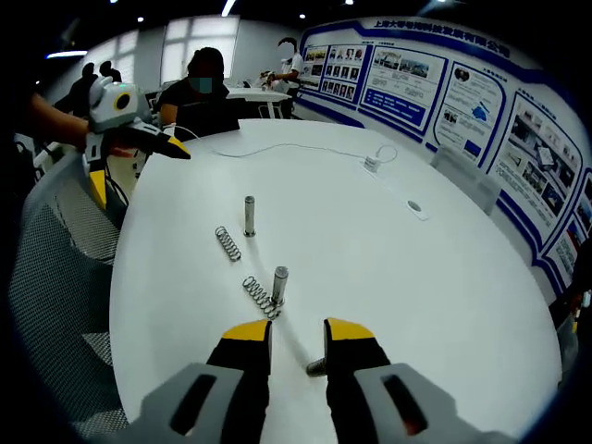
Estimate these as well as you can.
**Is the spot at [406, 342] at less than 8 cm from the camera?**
no

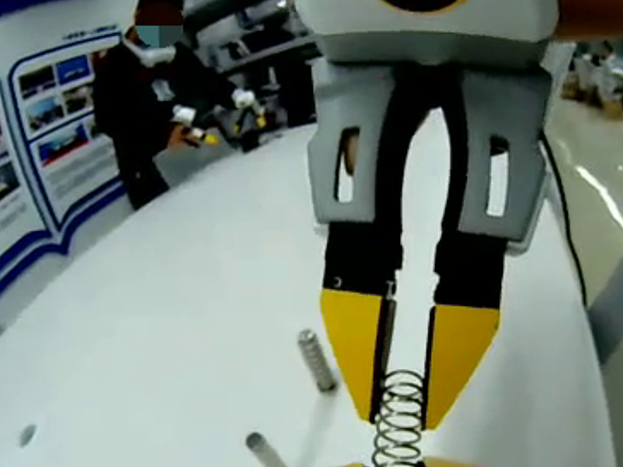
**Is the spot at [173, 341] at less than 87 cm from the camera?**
yes

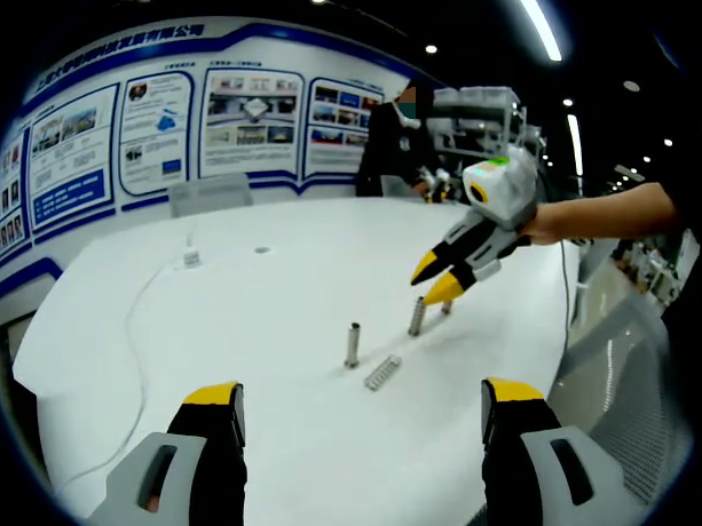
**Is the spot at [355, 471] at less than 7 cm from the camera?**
no

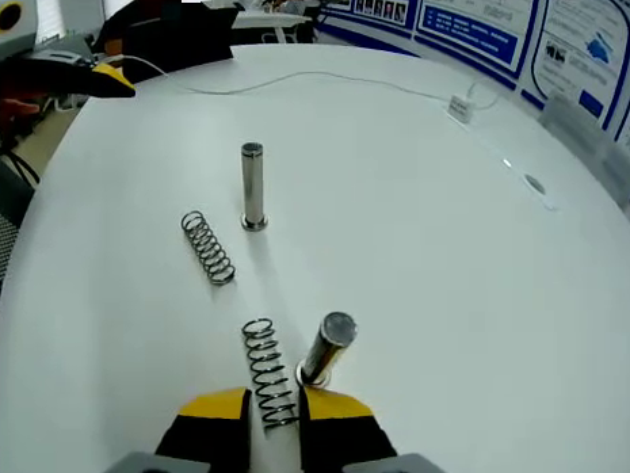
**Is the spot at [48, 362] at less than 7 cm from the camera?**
no

